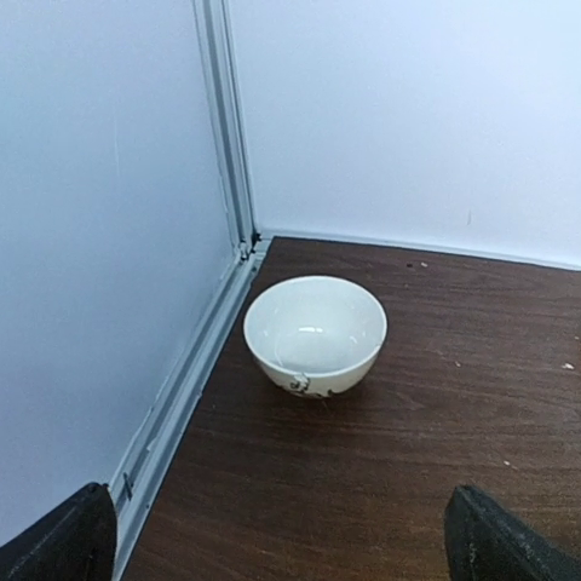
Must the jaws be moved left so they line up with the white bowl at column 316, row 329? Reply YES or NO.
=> NO
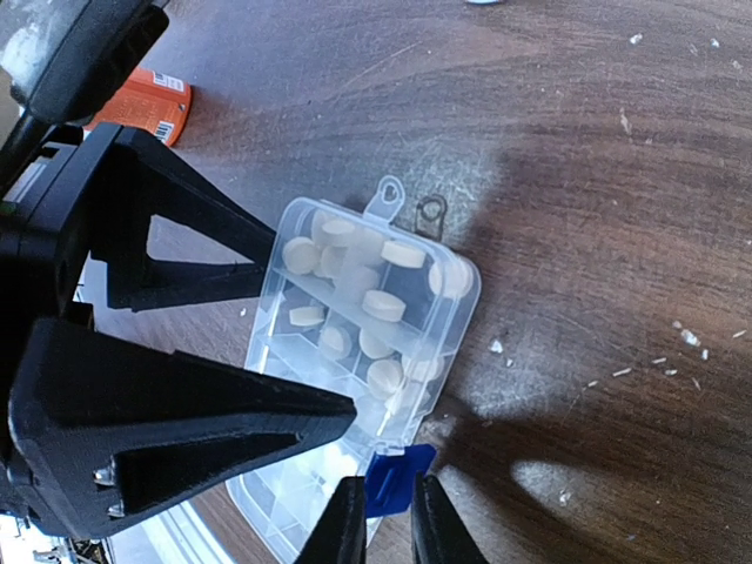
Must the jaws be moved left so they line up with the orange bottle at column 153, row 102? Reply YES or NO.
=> YES
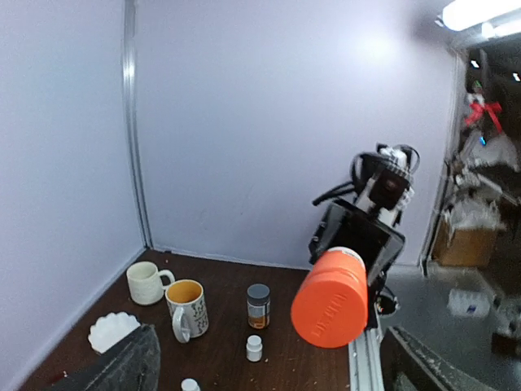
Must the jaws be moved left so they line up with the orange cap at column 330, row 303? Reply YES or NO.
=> NO
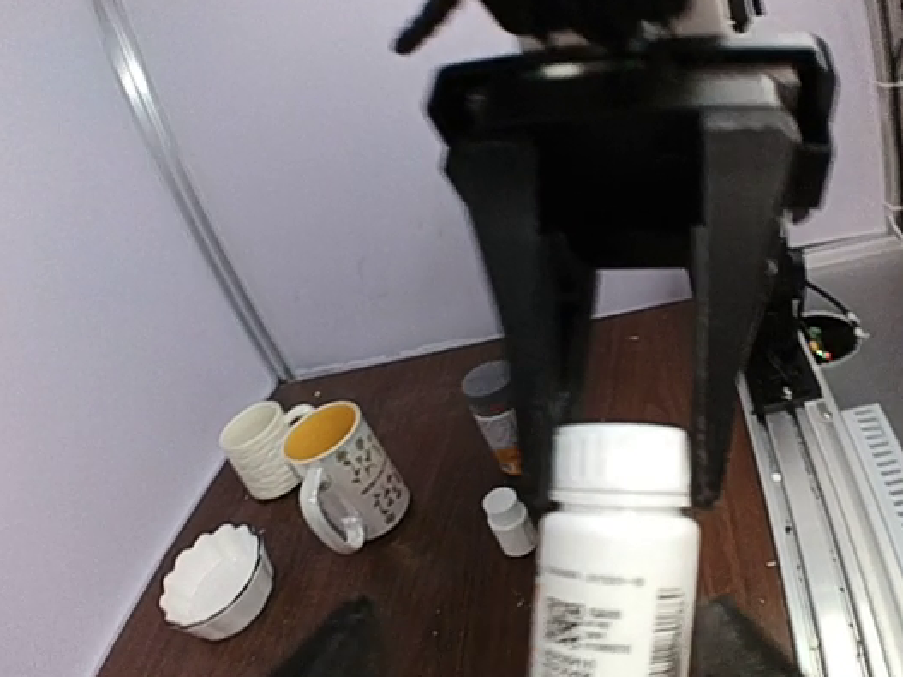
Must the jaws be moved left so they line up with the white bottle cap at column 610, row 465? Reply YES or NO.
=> NO
